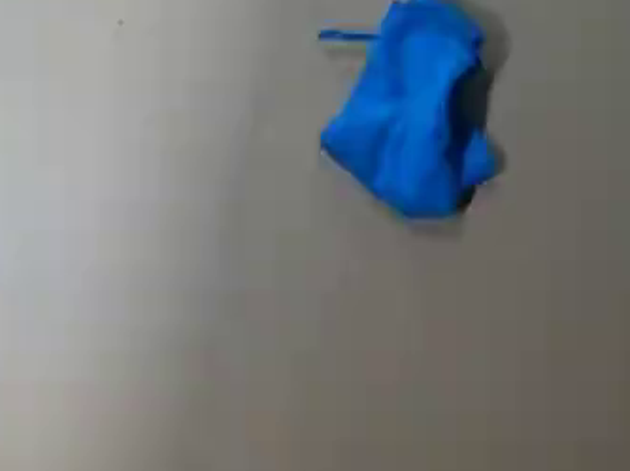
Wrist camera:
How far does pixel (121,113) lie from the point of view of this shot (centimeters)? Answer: 58.6 cm
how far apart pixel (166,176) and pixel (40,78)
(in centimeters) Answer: 12.6 cm
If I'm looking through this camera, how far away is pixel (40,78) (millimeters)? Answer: 582 mm
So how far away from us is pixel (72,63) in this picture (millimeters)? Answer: 581 mm
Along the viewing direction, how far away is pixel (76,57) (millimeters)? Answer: 581 mm
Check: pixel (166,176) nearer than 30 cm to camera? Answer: No
